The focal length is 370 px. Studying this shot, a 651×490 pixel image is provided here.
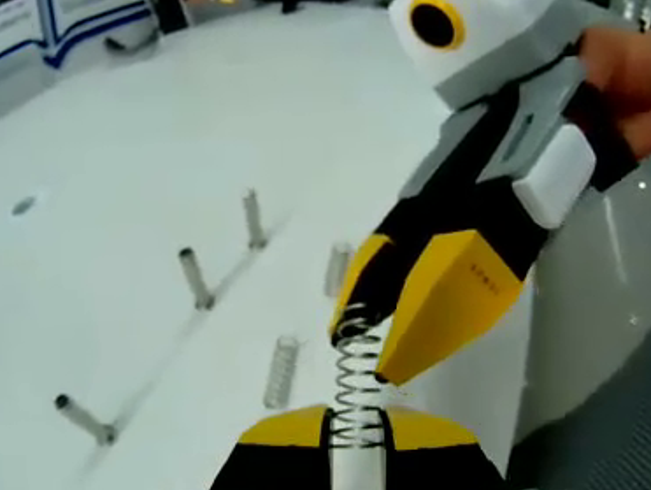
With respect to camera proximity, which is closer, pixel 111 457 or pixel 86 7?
pixel 111 457

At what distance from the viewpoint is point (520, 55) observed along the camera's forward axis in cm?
11.5

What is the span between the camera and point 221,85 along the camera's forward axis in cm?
63.7

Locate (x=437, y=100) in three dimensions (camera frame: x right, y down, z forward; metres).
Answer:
(0.190, -0.246, 0.584)

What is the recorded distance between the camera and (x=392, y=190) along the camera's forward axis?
0.390 metres

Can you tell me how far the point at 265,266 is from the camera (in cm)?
31.3

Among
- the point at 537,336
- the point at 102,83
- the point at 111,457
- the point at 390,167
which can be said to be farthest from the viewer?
the point at 102,83

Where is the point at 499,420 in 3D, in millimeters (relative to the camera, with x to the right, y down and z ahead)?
(114, 118, 210)

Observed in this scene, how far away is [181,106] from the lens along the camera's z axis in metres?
0.571

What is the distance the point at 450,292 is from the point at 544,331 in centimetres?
23.9

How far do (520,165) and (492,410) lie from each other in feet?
0.616

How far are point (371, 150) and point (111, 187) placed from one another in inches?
12.96

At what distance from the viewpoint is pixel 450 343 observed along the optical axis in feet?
0.333

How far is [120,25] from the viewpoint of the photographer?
183.2cm

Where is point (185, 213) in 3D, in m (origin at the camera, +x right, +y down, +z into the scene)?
(-0.145, -0.032, 0.365)

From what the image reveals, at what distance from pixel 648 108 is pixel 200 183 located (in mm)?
411

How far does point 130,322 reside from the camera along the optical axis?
26.7 centimetres

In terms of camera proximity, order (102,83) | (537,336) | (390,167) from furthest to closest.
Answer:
(102,83) > (390,167) > (537,336)

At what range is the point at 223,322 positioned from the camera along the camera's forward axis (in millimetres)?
272

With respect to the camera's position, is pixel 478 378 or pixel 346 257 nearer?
pixel 478 378

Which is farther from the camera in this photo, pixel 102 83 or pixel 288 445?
pixel 102 83

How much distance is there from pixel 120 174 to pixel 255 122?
206 millimetres

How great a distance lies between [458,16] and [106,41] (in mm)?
1067
